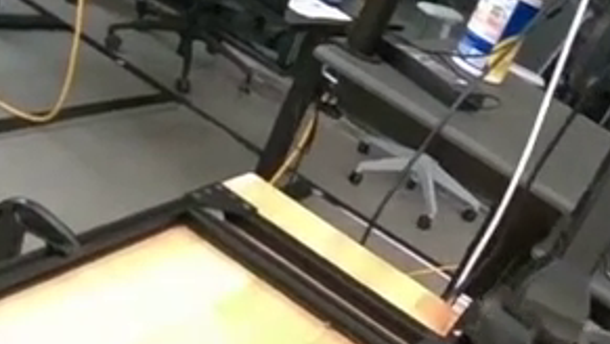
A string stretched from the point at (x=424, y=87) to the point at (x=185, y=97) would measure seven feet.
The image puts the point at (x=59, y=53) at a depth of ten feet.
Relative to the camera, the point at (x=185, y=97) is deeper than the point at (x=424, y=87) by seven feet.
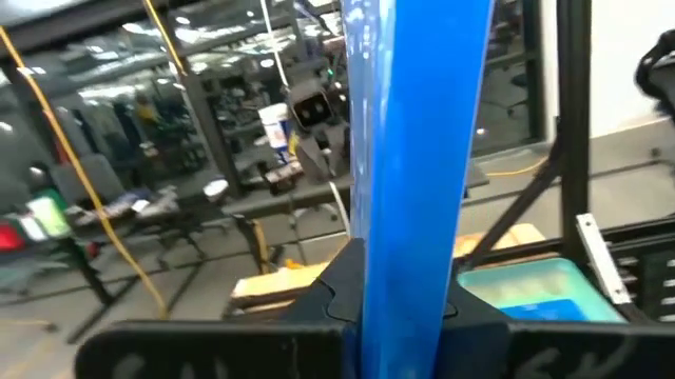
A string stretched from the point at (x=523, y=198) to the point at (x=249, y=20) would measure ten feet.
The image puts the point at (x=625, y=43) at a depth of nine feet.
